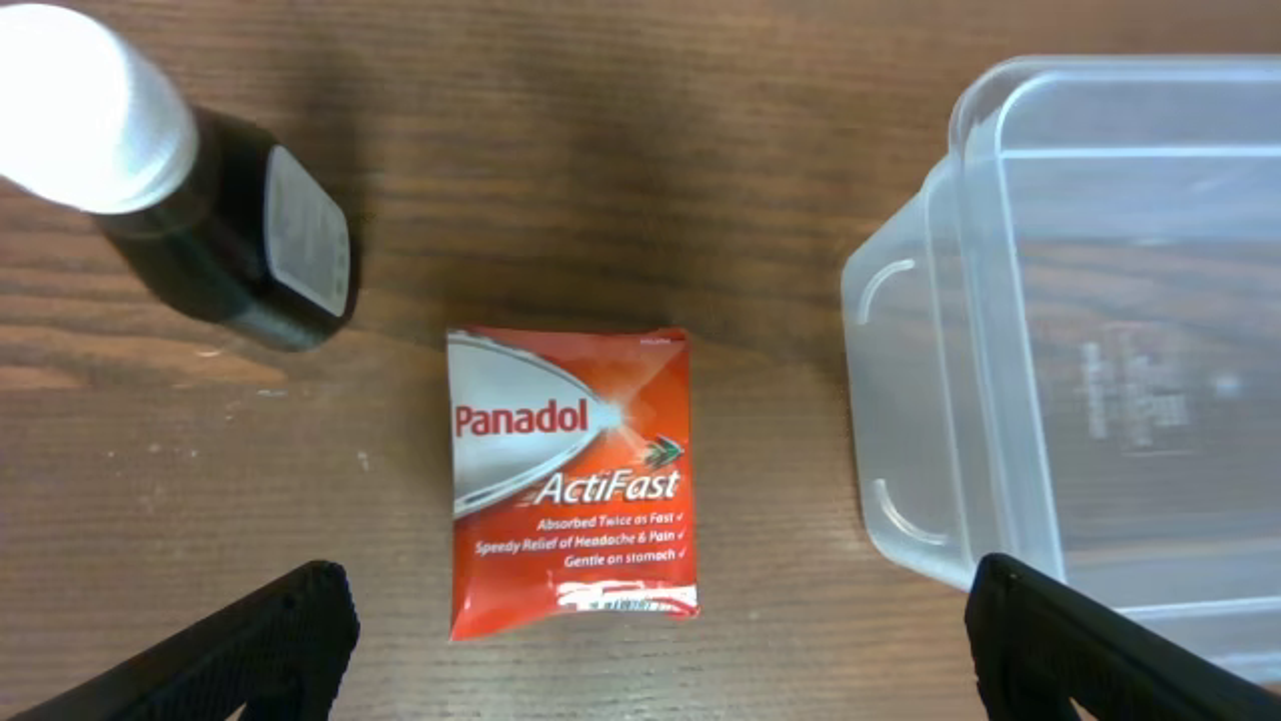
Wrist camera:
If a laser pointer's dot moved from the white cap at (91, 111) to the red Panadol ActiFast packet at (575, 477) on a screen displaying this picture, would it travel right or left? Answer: right
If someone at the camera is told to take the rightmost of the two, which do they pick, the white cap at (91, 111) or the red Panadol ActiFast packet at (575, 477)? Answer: the red Panadol ActiFast packet
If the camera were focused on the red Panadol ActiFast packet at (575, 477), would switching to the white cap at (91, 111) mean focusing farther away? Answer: no
